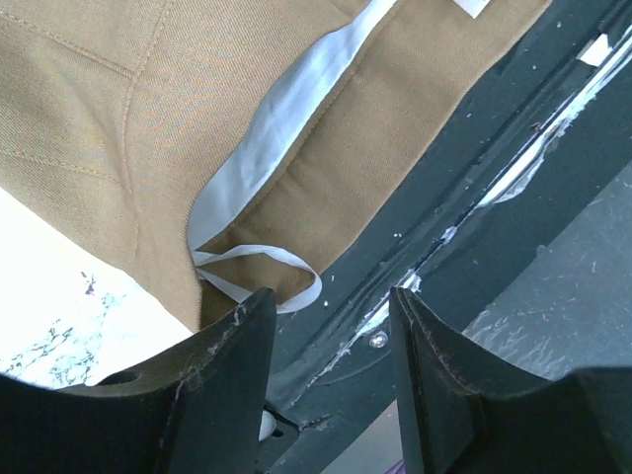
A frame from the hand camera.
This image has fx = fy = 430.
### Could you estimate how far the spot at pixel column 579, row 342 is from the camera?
Looks like 30.4 centimetres.

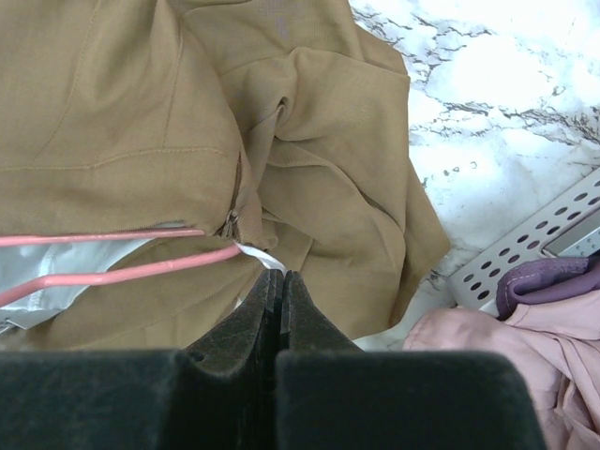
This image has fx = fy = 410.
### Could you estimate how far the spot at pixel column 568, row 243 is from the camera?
Looks like 21.6 centimetres.

